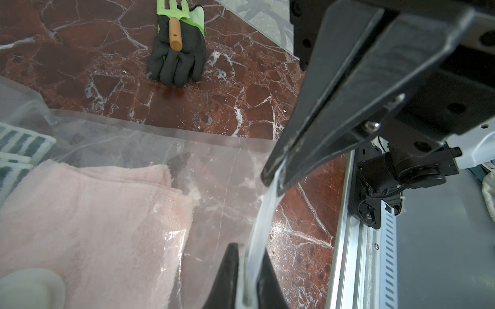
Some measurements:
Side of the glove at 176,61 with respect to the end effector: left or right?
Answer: Left
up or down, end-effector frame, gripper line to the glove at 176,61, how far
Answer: Up by 8.6 cm
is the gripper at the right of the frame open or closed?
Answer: Closed or nearly closed.
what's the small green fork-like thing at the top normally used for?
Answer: It looks like a hand garden fork, normally used for loosening soil.
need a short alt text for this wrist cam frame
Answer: Black robot gripper holding the edge of a clear plastic bag with pink cloth inside, over a reddish-brown marbled surface.
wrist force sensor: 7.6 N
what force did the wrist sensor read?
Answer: The wrist force sensor read 7.6 N.
